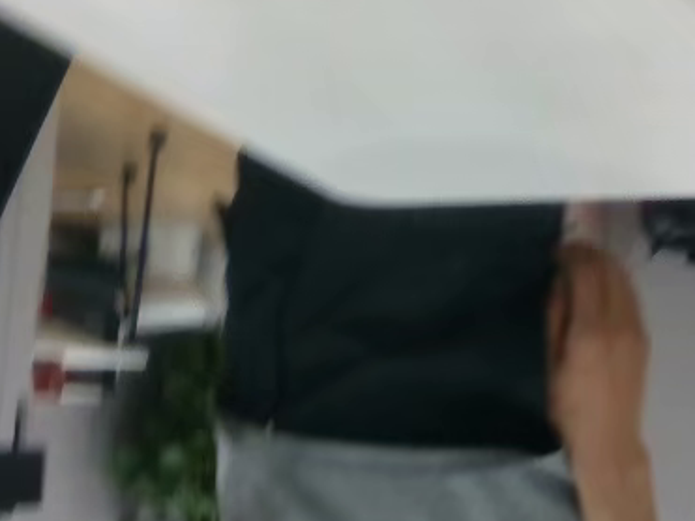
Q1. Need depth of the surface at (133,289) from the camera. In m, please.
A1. 4.342 m

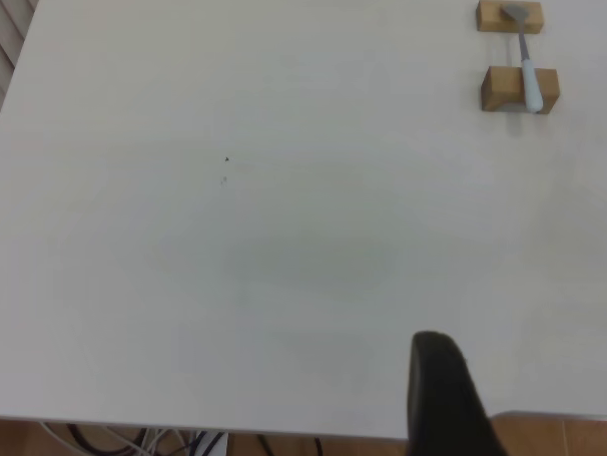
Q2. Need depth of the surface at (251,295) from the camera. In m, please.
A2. 0.500 m

